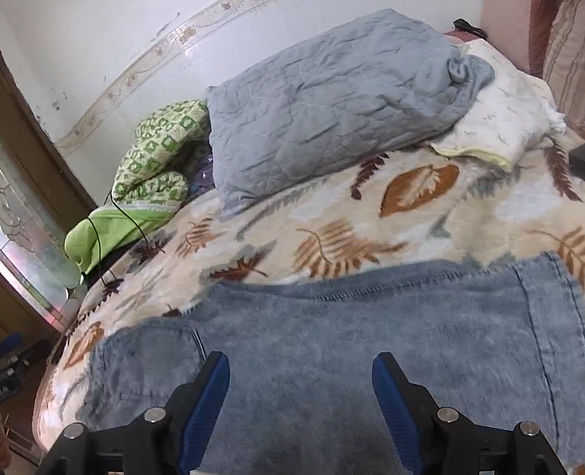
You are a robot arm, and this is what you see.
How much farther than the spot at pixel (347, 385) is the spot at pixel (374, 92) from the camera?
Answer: 27 centimeters
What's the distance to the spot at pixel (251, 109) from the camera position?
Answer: 65 centimeters
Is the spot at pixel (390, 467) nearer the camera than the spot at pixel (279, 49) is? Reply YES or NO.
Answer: YES
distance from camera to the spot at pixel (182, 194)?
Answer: 80 centimeters
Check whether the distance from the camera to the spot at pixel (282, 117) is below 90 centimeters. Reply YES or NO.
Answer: YES
